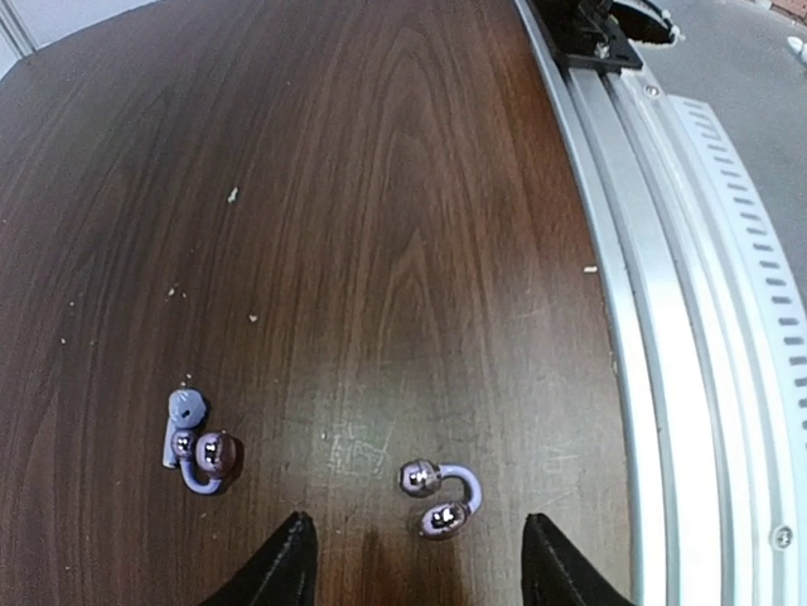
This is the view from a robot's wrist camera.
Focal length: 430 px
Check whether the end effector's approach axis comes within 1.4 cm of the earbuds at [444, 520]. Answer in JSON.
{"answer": false}

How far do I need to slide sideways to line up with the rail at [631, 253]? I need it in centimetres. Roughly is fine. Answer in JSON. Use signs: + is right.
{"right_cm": 10}

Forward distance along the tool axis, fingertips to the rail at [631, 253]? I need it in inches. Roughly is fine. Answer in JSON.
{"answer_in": 5}

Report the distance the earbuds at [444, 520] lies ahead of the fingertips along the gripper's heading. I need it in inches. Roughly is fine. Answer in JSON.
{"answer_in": 1}

